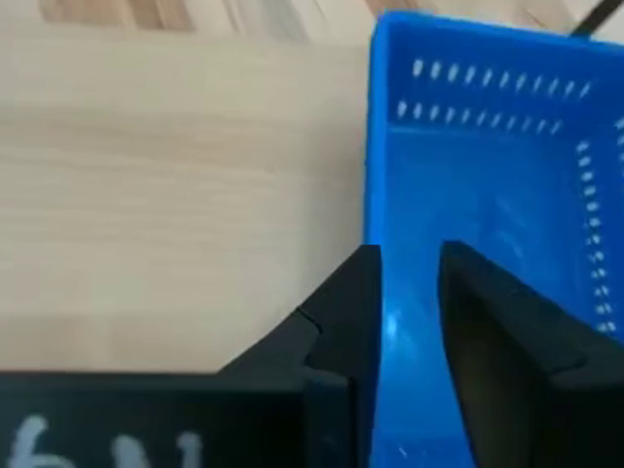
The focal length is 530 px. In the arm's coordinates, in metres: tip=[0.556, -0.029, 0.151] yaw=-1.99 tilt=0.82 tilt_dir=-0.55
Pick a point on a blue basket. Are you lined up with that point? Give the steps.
Blue basket: pixel (534, 189)
Where the gripper would land, going straight down: (345, 345)
Offset right in the image ≈ 0.085 m
Offset up in the image ≈ 0.070 m
Image right, in the arm's axes = (cos(yaw), sin(yaw)) = (cos(-1.99), sin(-1.99)) = (-0.407, -0.913)
Image up, in the arm's axes = (-sin(yaw), cos(yaw)) = (0.913, -0.407)
Move = offset right × image right + offset up × image up = 0.085 × (-0.407, -0.913) + 0.070 × (0.913, -0.407) = (0.029, -0.106) m
Target = tip + move = (0.556, -0.029) + (0.029, -0.106) = (0.585, -0.135) m
Distance to move = √(0.029² + (-0.106)²) = 0.110 m
Lined up (within 0.02 m)? 0.110 ≥ 0.02, so no
